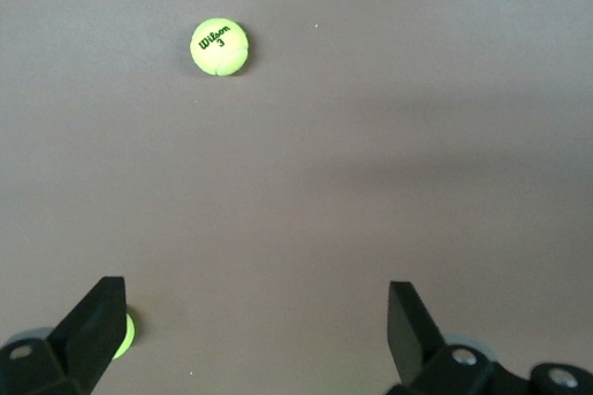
What width must the gripper clear to close on the ball at (219, 46)?
Options: 0.126m | 0.067m
0.067m
Depth reading at the ball at (219, 46)?
Options: 0.886m | 0.511m
0.511m
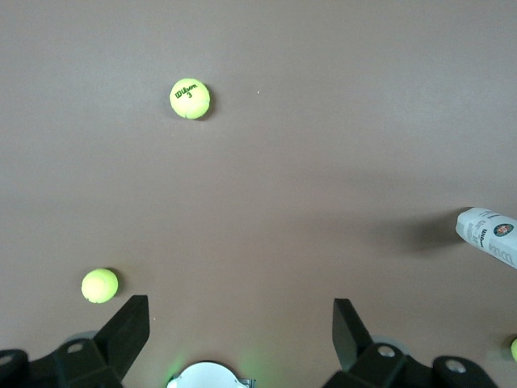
Depth reading at the ball at (189, 93)?
Options: 0.524m | 0.907m
0.524m
